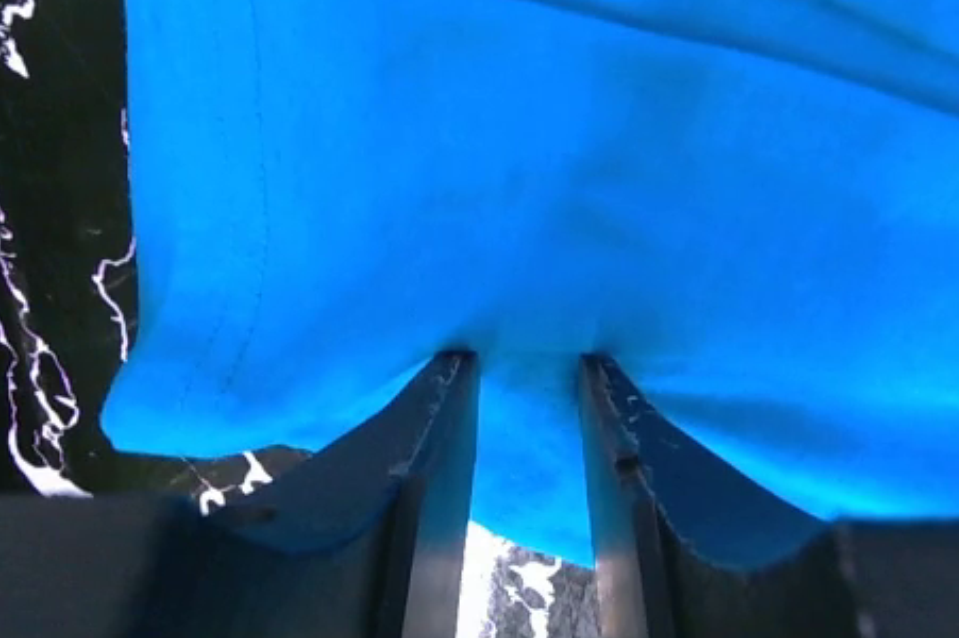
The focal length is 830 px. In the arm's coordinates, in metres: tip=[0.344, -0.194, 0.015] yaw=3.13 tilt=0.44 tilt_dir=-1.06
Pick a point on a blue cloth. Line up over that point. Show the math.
Blue cloth: pixel (775, 77)
Spot straight below the gripper: (529, 371)
Error right in the image ≈ 0.035 m
Error up in the image ≈ 0.055 m
Image right, in the arm's axes = (cos(yaw), sin(yaw)) = (cos(3.13), sin(3.13)) = (-1.000, 0.012)
Image up, in the arm's axes = (-sin(yaw), cos(yaw)) = (-0.012, -1.000)
Move = error right × image right + error up × image up = 0.035 × (-1.000, 0.012) + 0.055 × (-0.012, -1.000) = (-0.036, -0.055) m
Goal = tip + move = (0.344, -0.194) + (-0.036, -0.055) = (0.308, -0.249) m
Length of the move = √((-0.036)² + (-0.055)²) = 0.066 m
Already lined up (within 0.02 m)? 0.066 ≥ 0.02, so no
